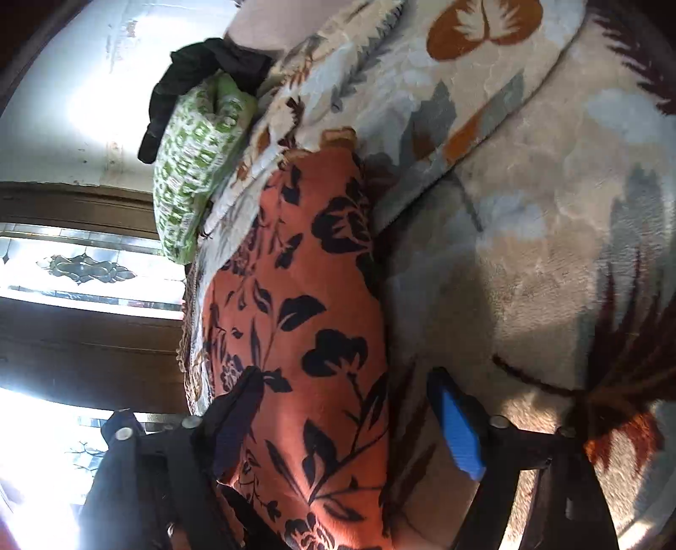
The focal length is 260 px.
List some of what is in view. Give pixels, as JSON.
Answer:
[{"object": "window", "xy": [85, 270]}]

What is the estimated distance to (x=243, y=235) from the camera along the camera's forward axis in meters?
0.362

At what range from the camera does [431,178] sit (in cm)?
12.5

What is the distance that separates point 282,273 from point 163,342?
108.4cm

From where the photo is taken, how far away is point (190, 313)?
639mm

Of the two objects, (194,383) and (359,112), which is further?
(194,383)

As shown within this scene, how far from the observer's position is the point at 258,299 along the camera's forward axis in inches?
6.26

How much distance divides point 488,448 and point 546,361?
0.044 meters

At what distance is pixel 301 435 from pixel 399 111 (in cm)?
21.6

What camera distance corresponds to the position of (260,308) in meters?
0.154

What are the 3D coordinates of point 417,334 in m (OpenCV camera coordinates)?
(0.038, 0.018, 0.128)

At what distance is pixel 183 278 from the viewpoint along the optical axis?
104.5 centimetres

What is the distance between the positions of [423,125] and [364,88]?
4.04 inches

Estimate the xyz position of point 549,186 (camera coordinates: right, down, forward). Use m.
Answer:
(0.090, -0.049, 0.079)

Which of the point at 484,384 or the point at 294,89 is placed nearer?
the point at 484,384

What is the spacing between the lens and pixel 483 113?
3.92 inches

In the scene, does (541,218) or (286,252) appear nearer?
(541,218)

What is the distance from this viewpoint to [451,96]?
0.120 m
